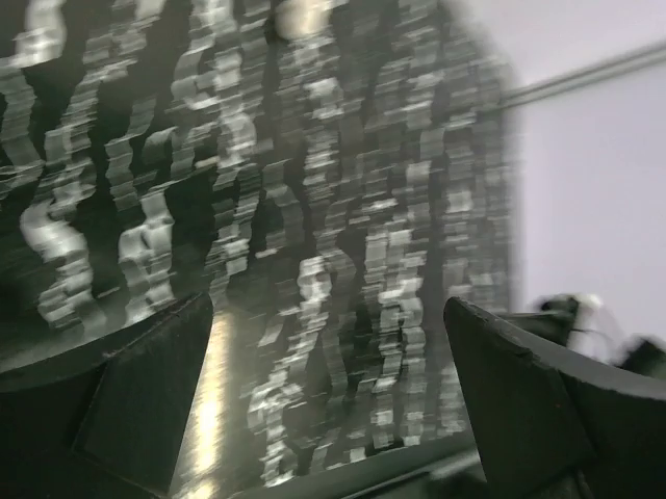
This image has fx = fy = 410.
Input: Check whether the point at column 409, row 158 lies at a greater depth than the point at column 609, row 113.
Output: no
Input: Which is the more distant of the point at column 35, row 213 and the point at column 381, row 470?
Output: point at column 381, row 470
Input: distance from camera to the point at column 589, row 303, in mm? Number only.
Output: 472
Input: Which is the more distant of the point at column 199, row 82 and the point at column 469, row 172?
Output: point at column 469, row 172
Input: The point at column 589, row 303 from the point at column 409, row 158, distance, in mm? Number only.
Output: 278
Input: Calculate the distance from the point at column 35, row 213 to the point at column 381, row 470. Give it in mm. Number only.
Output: 409
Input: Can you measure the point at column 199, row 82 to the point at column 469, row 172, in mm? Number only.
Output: 474
